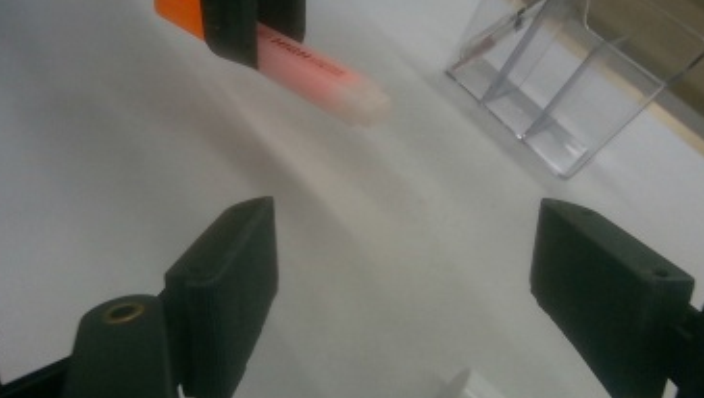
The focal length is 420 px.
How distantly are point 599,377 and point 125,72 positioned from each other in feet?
0.820

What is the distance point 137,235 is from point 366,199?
0.109 meters

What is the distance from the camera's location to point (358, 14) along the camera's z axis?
0.344 meters

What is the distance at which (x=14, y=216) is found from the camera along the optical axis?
0.167 metres

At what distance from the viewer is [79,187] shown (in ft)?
0.595

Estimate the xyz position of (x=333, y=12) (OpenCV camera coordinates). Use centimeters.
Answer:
(-1.4, -14.9, 33.4)

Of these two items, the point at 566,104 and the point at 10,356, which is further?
the point at 566,104

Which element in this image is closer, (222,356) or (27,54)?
(222,356)

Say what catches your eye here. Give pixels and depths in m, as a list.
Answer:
- held highlighter (320, 79): 0.170 m

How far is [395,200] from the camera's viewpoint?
0.754 ft

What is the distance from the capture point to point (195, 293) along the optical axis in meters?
0.064

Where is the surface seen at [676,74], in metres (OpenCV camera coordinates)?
(0.190, -0.073, 0.236)

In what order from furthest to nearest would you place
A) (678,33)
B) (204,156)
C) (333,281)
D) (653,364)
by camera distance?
(678,33) > (204,156) > (333,281) > (653,364)

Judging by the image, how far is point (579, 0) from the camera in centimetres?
23.6

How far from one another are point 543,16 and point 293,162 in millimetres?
180

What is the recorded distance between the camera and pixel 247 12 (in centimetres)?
16.3

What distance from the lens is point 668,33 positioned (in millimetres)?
260
